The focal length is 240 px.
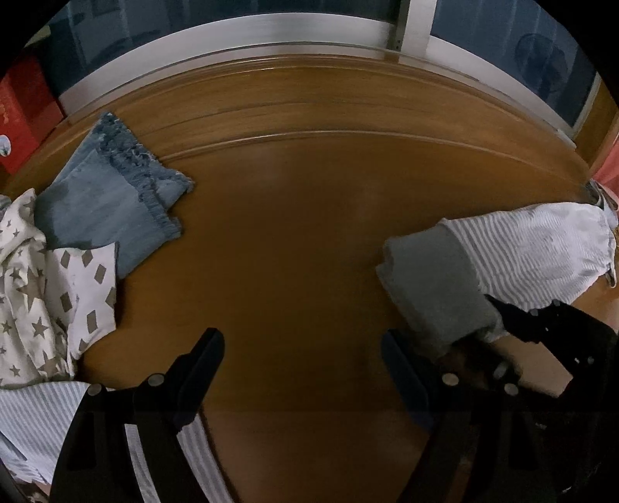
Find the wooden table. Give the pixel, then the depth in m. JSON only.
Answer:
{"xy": [294, 240], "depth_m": 0.168}

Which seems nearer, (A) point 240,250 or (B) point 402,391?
(B) point 402,391

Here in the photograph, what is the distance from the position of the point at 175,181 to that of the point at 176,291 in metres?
0.106

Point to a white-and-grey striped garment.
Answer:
(541,244)

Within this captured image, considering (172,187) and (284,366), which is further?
(172,187)

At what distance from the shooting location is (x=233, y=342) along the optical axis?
13.7 centimetres

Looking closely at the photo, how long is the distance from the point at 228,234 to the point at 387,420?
0.553ft

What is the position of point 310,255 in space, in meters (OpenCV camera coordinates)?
(0.004, -0.005, 0.163)

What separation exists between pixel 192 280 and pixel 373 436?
0.519 ft

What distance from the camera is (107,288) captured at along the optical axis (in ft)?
0.464

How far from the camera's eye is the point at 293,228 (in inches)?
6.77

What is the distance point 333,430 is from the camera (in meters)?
0.115

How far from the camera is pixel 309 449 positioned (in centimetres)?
10.9

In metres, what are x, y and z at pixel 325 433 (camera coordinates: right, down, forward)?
(0.012, 0.101, 0.114)

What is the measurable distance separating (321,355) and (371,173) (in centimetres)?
16.0

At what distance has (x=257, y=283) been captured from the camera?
0.505 ft

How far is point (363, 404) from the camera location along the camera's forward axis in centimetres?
12.1

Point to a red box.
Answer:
[23, 112]

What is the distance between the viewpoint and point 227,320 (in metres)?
0.143
